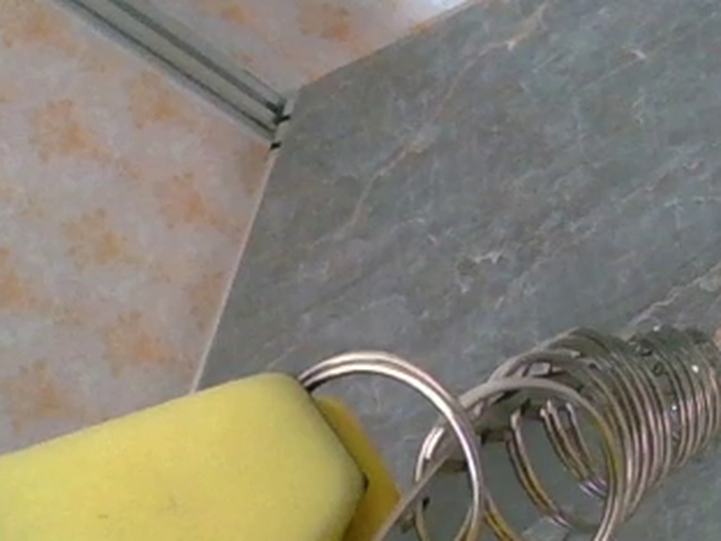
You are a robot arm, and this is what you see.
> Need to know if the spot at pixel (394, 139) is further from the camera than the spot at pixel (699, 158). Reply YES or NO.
YES
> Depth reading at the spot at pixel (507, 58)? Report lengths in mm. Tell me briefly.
Depth: 605 millimeters.
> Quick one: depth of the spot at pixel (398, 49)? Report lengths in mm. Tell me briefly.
It's 721 millimeters away.
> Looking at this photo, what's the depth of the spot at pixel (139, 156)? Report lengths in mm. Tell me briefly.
It's roughly 821 millimeters from the lens.
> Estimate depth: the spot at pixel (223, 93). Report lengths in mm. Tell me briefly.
Roughly 857 millimeters.
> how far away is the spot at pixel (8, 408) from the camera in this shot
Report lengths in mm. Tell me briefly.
720 millimeters or so.
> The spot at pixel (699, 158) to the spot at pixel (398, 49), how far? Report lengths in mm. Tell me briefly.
It comes to 332 millimeters.
